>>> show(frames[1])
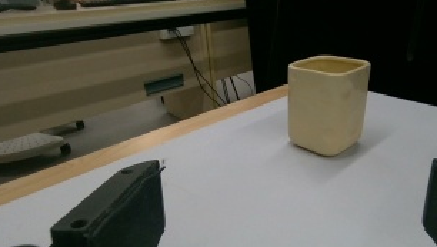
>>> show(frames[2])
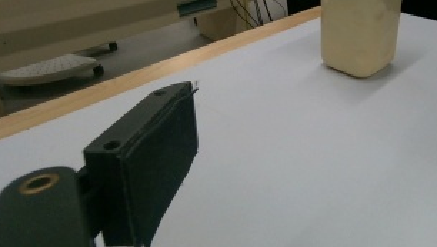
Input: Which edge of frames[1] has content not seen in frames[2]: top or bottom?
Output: top
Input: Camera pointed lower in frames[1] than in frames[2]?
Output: no
